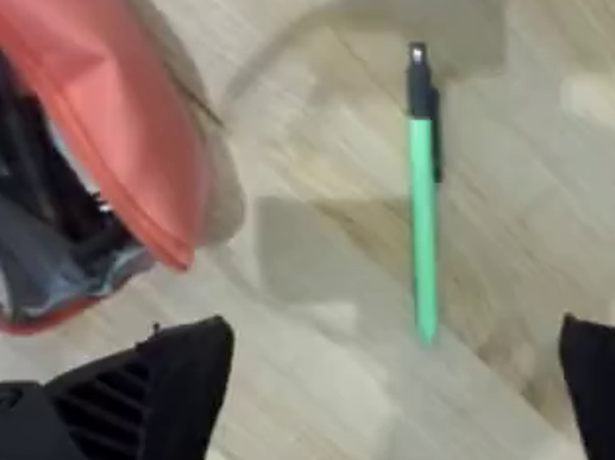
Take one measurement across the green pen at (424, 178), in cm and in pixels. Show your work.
Physical size ≈ 14.3 cm
Opposite edges: (420, 43), (430, 342)
Size in the image = √((430 - 420)² + (342 - 43)²) = 299 px
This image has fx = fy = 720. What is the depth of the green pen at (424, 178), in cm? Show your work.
Distance from the camera = focal length × physical size / size in the image = 720 × 14.3 / 299 = 34.4 cm
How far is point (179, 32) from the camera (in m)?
0.32
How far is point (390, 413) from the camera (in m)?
0.39
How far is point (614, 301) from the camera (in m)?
0.37
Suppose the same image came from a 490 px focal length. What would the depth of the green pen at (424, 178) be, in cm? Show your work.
Distance from the camera = focal length × physical size / size in the image = 490 × 14.3 / 299 = 23.4 cm
